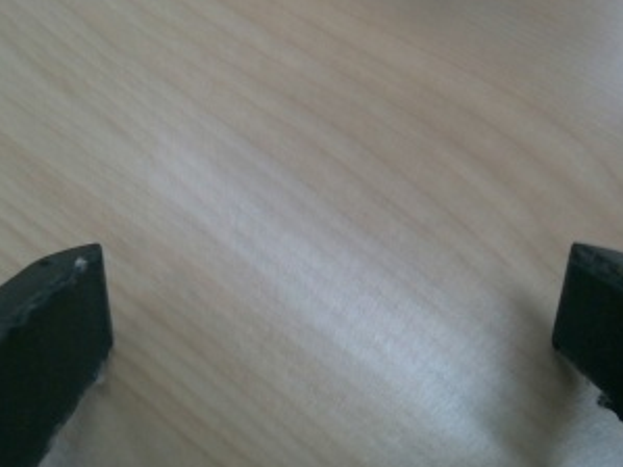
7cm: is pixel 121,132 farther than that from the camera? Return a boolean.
True
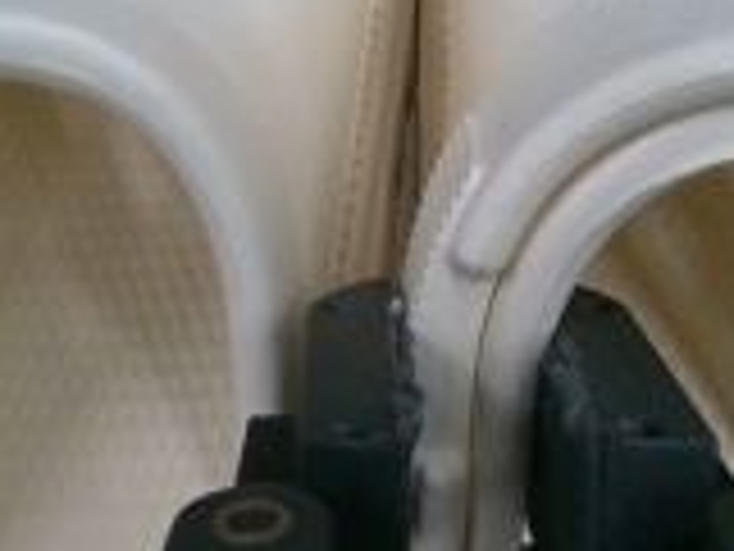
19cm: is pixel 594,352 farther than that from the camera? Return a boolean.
False
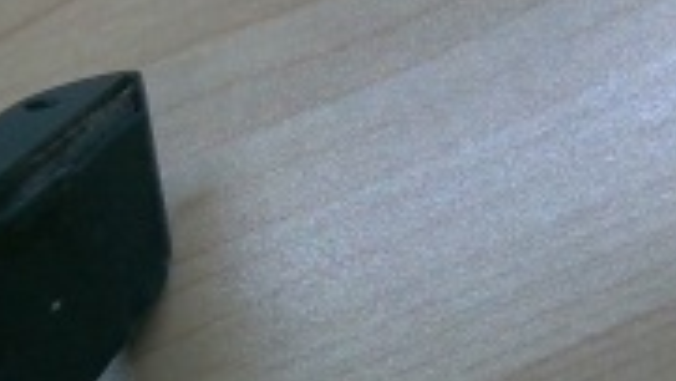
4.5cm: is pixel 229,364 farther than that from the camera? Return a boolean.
True
